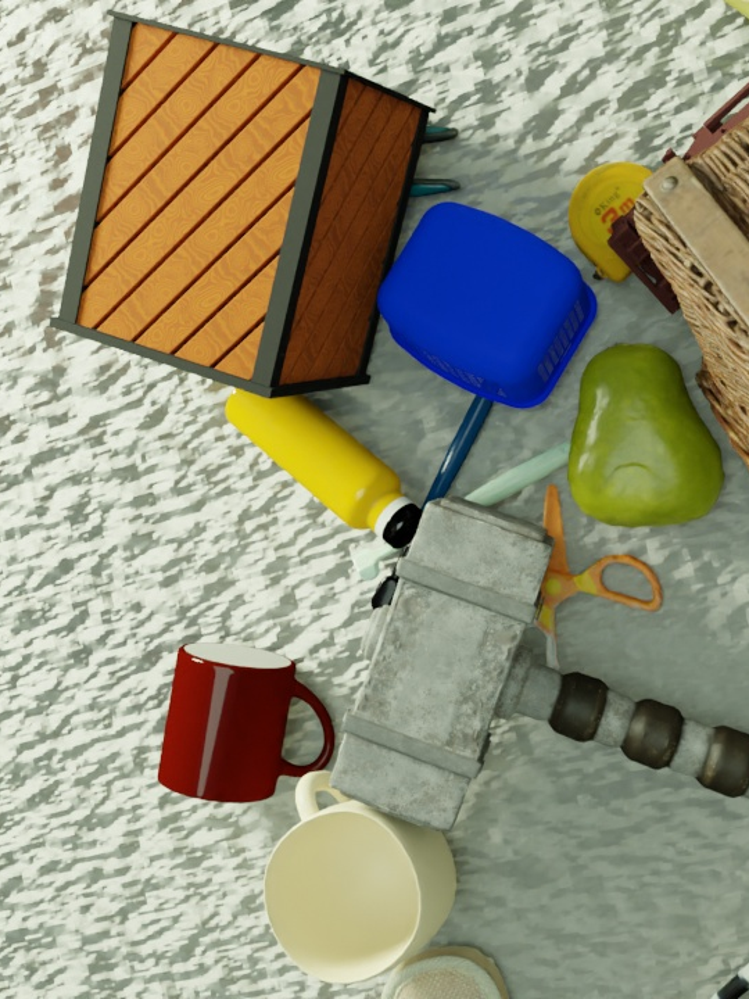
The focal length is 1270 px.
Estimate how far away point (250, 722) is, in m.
0.757
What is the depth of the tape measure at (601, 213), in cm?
74.8
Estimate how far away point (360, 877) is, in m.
0.705
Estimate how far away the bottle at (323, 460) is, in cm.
77.5
